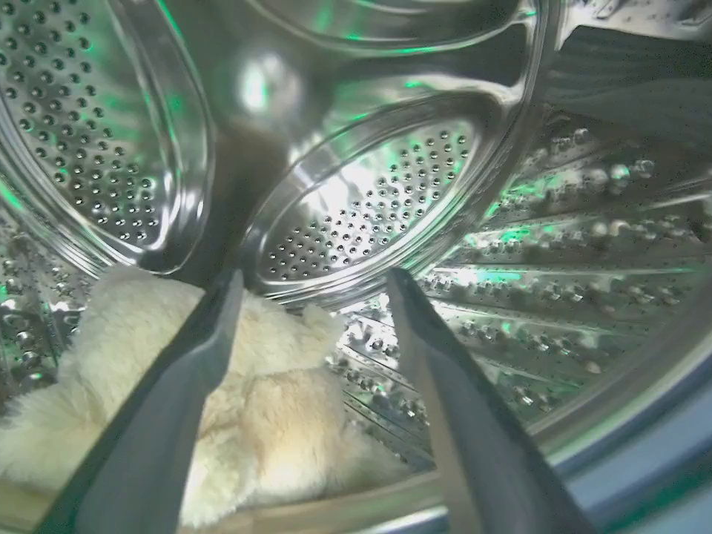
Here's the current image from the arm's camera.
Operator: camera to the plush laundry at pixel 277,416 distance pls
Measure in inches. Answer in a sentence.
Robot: The plush laundry at pixel 277,416 is at a depth of 8.6 in.
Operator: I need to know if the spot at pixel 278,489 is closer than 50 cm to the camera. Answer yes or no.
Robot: Yes.
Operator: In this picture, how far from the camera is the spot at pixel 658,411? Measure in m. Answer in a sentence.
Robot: In this image, the depth of the spot at pixel 658,411 is roughly 0.151 m.
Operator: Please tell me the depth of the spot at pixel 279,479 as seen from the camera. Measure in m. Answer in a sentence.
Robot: The distance between the lens and the spot at pixel 279,479 is 0.203 m.
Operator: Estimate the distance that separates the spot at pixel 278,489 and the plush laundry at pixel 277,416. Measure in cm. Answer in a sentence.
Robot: Measured point to point, the spot at pixel 278,489 and the plush laundry at pixel 277,416 are 3.8 cm apart.
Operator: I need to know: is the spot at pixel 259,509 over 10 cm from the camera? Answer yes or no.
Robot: Yes.
